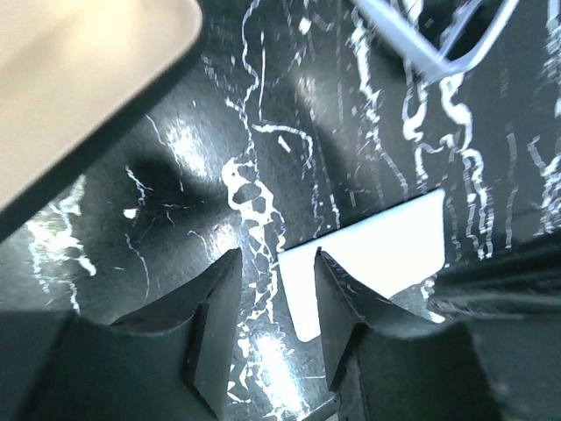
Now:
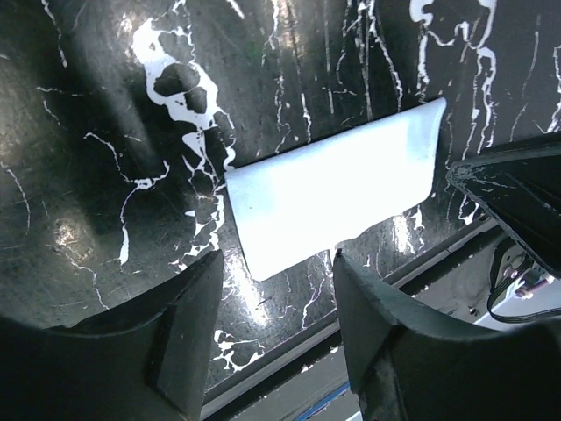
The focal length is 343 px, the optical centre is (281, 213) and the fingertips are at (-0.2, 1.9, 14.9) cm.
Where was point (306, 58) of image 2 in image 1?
[332, 171]
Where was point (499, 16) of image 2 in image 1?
[476, 126]
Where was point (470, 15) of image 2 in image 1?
[451, 130]
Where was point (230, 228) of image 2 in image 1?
[281, 296]
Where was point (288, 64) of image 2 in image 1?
[320, 176]
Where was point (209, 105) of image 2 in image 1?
[267, 207]
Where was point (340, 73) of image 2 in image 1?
[357, 178]
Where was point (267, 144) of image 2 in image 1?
[307, 231]
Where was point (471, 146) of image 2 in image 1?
[474, 223]
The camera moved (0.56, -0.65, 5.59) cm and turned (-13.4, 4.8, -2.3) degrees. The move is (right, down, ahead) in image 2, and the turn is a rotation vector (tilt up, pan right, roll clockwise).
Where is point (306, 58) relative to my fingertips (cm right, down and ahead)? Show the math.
In image 1: (332, 171)
Lens distortion: small
Without the rotation = (332, 171) rotated by (13.4, -4.8, 2.3) degrees = (308, 88)
Parallax in y = 88 − 58 = 30 px
Pixels from centre = 88 − 213 = -125 px
Depth = (focal length × move down − pixels from centre × move ahead) / parallax = (343 × (-0.65) − (-125) × 5.59) / 30 = (-222.95 − (-698.75)) / 30 = 475.8 / 30 = 15.9 cm
Right of the camera = (x − centre x) × depth / focal length = (306 − 281) × 15.9 / 343 = 1.2 cm
Down from the camera = (y − centre y) × depth / focal length = (58 − 213) × 15.9 / 343 = -7.2 cm
Offset = (right, down, depth) − fingertips = (1.2, -7.2, 15.9) − (-0.2, 1.9, 14.9) = (1.4, -9.1, 1.0) cm
Would the fingertips close on that exact spot? no
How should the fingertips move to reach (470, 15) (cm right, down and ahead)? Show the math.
In image 1: (451, 130)
Lens distortion: small
Without the rotation = (451, 130) rotated by (13.4, -4.8, 2.3) degrees = (434, 51)
Parallax in x = 434 − 470 = -36 px
Pixels from centre = 434 − 281 = 153 px
Depth = (focal length × move right − pixels from centre × move ahead) / parallax = (343 × 0.56 − 153 × 5.59) / (-36) = (192.08 − 855.27) / (-36) = -663.19 / (-36) = 18.4 cm
Right of the camera ≈ 10.3 cm
Down from the camera ≈ -10.8 cm
Offset = (right, down, depth) − fingertips = (10.3, -10.8, 18.4) − (-0.2, 1.9, 14.9) = (10.5, -12.7, 3.5) cm
Would the fingertips close on that exact spot? no
